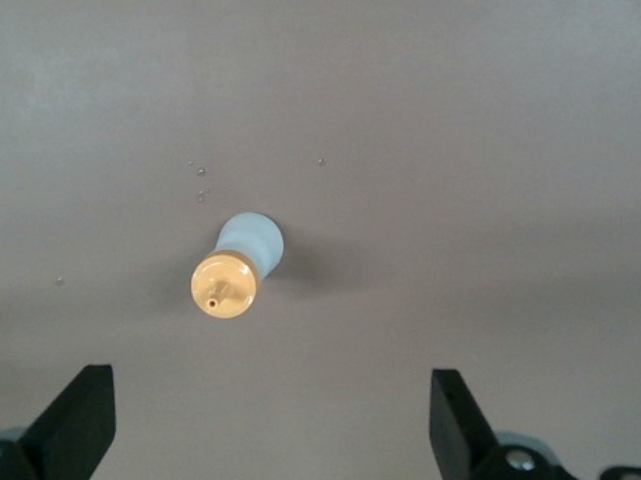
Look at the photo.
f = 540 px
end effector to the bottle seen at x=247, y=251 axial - 0.310 meters
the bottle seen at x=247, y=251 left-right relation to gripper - left
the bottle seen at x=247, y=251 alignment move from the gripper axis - 0.043 meters to the left, 0.036 meters down
